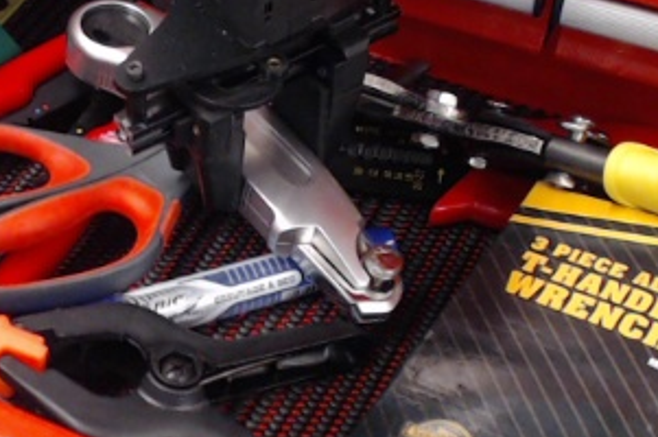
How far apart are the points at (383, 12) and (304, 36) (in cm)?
4.5
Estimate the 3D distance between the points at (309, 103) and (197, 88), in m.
0.058
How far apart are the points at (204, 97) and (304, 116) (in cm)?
6.0
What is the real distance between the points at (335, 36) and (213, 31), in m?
0.044
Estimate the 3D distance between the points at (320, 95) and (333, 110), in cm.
0.7
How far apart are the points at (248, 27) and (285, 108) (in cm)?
7.8
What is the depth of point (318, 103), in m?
0.426
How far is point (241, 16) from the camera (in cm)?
37.2
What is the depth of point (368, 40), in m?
0.407
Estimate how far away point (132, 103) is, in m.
0.379
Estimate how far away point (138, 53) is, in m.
0.377
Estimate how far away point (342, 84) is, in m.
0.413
